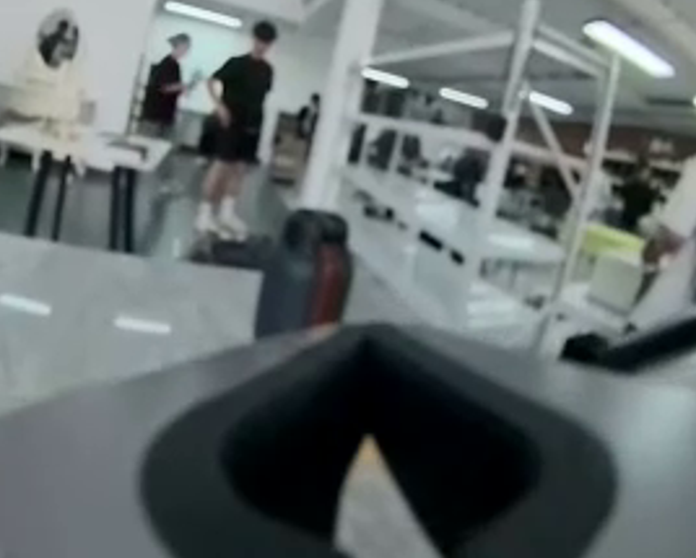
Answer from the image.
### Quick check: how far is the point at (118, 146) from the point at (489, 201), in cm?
It comes to 150.7 cm.

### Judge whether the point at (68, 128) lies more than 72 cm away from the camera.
Yes.

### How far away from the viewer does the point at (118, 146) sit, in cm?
Roughly 144.5 cm.

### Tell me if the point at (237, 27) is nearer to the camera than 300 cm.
No.

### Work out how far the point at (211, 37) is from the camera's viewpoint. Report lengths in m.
4.605 m from the camera.

